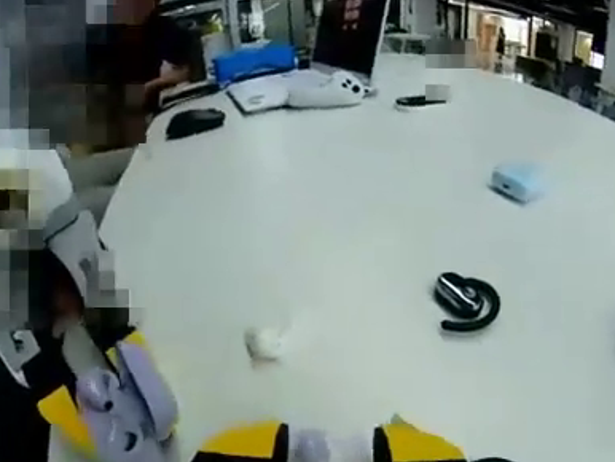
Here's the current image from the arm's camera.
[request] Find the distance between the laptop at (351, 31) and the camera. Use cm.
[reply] 63.2 centimeters
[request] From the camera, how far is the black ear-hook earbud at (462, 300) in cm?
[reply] 17.2 centimeters
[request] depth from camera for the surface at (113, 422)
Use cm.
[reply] 10.1 centimeters
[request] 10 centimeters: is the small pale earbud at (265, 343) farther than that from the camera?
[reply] Yes
